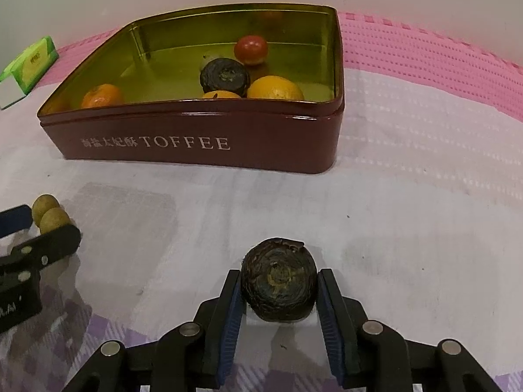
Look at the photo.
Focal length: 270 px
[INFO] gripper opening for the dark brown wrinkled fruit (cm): 3.2
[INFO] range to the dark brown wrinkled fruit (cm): 10.8
